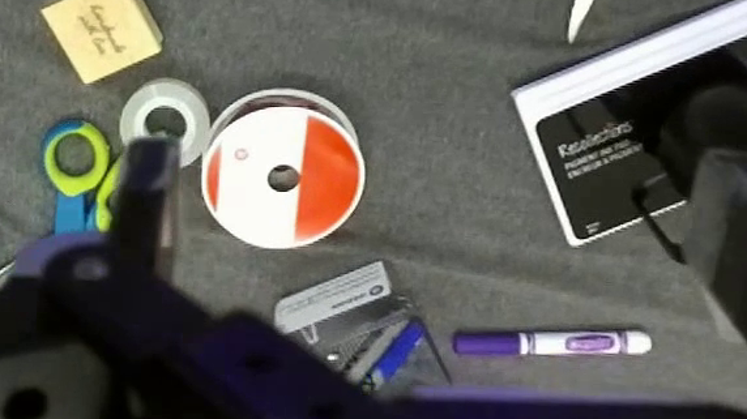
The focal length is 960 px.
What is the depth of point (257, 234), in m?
0.598
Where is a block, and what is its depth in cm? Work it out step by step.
Position in the image: (105, 25)
Edge pixels: (61, 49), (145, 4)
Size in pixels = sqrt((145 - 61)^2 + (49 - 4)^2) = 95 px
True size: about 5.5 cm
Depth = focal length * true size / size in pixels = 960 * 5.5 / 95 = 55.6 cm
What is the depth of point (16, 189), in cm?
60.1
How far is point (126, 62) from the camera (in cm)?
54.2
